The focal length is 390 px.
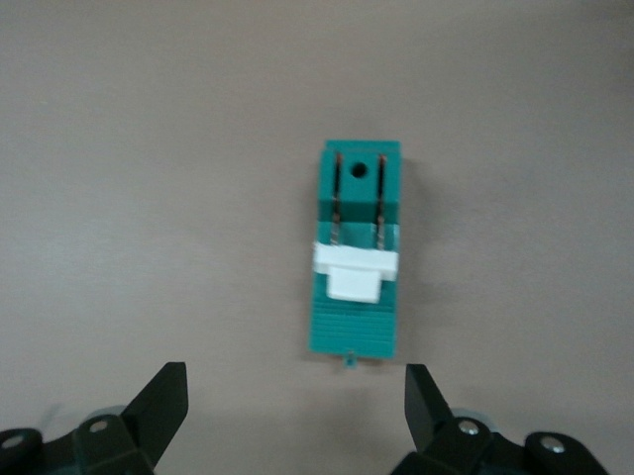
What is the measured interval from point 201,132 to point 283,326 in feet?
0.47

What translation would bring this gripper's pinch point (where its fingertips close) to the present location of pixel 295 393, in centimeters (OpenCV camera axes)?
(-0.4, 2.4, 5.4)

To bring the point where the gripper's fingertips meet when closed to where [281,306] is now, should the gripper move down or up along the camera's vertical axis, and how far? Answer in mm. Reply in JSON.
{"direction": "up", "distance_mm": 24}

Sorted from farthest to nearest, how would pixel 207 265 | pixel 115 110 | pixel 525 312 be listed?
pixel 115 110 > pixel 207 265 > pixel 525 312

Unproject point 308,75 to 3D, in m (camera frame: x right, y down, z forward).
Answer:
(-0.008, -0.115, 0.264)

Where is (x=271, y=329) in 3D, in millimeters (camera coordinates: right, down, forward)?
(-29, 52, 228)

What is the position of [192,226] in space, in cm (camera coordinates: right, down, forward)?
(-8.2, -1.0, 24.8)

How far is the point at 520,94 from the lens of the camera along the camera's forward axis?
0.800ft

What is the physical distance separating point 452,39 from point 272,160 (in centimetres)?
14.7

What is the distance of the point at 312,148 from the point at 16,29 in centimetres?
26.3

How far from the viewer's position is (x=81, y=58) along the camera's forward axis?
289mm

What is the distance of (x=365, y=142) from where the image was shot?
0.20 meters

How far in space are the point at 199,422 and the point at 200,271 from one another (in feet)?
0.29

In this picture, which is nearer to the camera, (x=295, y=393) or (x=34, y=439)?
(x=34, y=439)

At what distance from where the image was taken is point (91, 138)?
0.892 feet

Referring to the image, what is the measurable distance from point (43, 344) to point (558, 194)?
332 millimetres

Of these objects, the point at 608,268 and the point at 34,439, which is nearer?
the point at 34,439

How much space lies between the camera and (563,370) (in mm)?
205

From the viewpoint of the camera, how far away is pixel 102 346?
237 mm

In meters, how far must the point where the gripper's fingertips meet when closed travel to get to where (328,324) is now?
0.04

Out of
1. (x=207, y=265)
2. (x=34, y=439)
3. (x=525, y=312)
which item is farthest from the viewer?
(x=207, y=265)

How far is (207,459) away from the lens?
0.22m

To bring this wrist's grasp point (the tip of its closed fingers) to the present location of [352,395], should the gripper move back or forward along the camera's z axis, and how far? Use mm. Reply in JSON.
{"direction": "forward", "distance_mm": 50}

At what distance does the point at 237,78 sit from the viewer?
269mm

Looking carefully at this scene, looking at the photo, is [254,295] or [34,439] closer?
[34,439]

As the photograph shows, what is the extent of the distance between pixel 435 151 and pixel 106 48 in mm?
255

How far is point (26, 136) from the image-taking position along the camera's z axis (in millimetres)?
279
